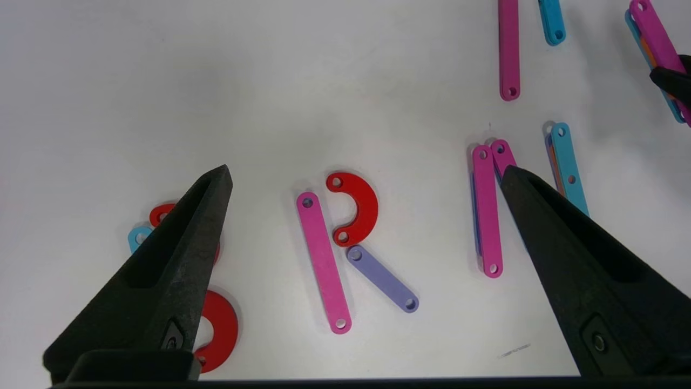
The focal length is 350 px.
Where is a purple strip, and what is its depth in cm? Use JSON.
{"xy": [382, 278], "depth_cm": 32.6}
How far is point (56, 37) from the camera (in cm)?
28.8
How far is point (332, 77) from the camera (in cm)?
32.5
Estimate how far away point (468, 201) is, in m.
0.35
